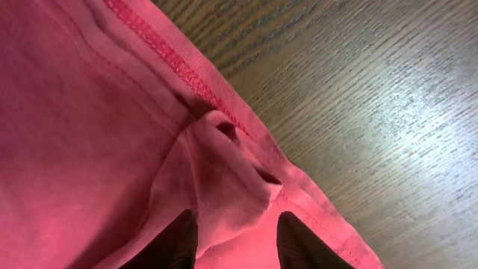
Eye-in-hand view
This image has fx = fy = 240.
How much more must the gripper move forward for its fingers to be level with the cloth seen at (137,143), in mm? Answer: About 36 mm
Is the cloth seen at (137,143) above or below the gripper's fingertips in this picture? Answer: Above
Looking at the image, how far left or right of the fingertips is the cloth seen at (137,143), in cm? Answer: Left: 5 cm
